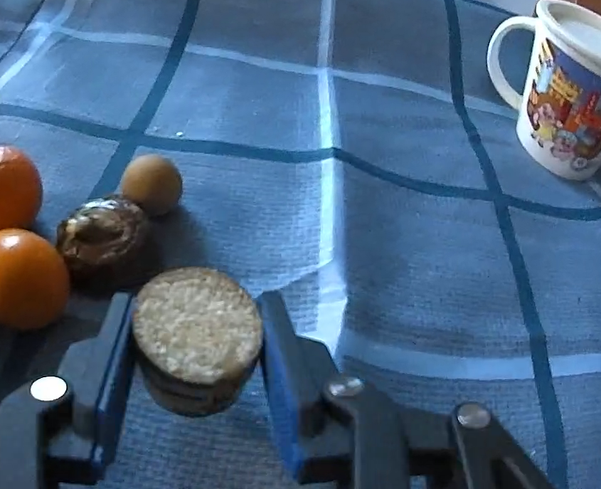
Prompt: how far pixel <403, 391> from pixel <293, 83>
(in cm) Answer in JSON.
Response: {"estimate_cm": 19.9}

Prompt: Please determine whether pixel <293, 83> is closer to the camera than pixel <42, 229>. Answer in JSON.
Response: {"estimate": false}

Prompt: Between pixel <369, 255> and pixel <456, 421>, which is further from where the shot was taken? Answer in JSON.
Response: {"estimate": "pixel <369, 255>"}

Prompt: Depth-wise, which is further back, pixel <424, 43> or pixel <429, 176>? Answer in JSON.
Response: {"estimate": "pixel <424, 43>"}

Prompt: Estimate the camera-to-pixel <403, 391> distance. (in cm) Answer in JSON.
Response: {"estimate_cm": 14.5}

